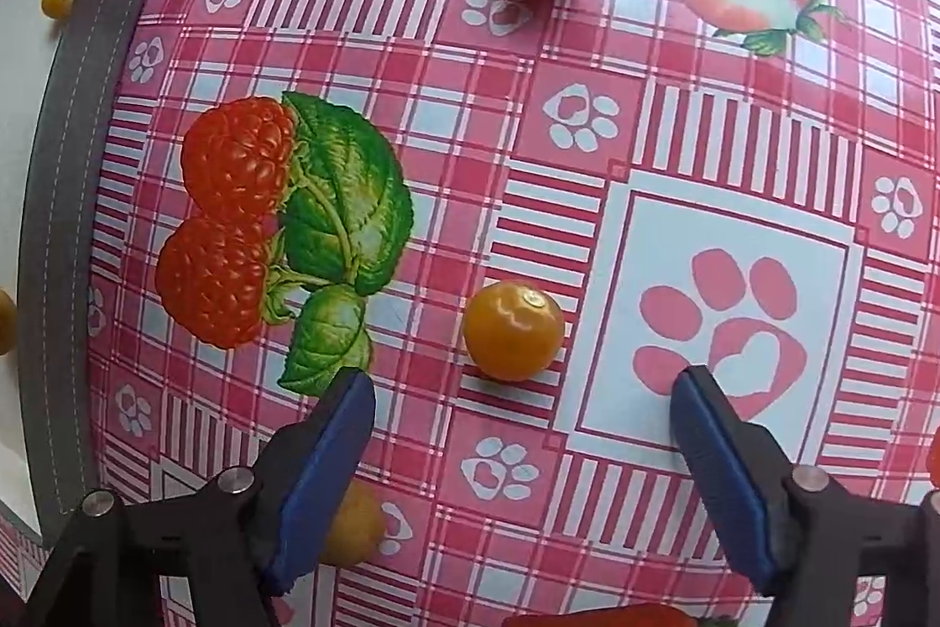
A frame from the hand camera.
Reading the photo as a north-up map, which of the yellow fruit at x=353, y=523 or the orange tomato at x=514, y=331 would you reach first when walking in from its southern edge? The yellow fruit.
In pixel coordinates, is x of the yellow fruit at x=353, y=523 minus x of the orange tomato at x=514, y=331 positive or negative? Negative.
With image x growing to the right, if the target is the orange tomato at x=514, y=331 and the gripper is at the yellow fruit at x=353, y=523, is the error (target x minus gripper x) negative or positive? Positive.
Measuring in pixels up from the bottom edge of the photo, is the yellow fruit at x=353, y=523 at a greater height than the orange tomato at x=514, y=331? No.
